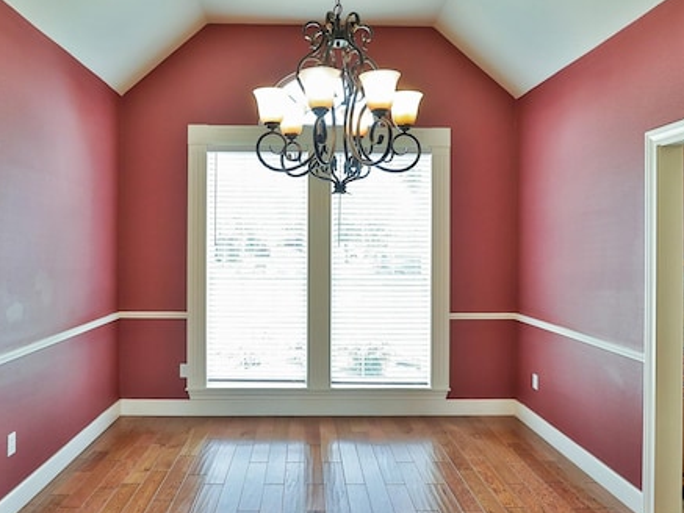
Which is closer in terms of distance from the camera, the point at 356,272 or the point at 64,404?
the point at 64,404

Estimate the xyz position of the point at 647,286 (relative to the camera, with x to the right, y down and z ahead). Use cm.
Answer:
(160, 16, 290)

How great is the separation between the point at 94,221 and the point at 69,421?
1397 mm

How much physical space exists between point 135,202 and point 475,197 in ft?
9.25

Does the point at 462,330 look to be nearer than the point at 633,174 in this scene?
No

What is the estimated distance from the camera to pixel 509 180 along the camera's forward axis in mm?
4624

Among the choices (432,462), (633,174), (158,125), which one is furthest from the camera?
(158,125)

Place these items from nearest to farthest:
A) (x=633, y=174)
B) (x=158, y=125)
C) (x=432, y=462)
(x=633, y=174) < (x=432, y=462) < (x=158, y=125)

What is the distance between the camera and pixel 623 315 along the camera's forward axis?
3.13m

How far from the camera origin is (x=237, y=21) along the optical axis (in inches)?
170

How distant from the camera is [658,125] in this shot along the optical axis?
281cm

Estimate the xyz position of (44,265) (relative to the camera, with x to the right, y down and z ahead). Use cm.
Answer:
(-176, 5, 320)

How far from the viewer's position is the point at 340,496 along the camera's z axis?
313 cm

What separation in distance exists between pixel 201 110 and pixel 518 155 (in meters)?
2.67

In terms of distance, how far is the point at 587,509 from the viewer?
3.06 metres

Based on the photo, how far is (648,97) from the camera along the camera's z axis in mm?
2878

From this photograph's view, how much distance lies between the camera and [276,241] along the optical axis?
4.46 metres

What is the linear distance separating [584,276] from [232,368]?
275 centimetres

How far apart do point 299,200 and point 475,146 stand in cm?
154

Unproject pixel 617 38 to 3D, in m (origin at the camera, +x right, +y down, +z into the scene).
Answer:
(1.59, -1.26, 3.14)

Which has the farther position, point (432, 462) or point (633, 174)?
point (432, 462)

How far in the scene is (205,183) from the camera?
14.4 ft

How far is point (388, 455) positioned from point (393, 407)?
0.84 m
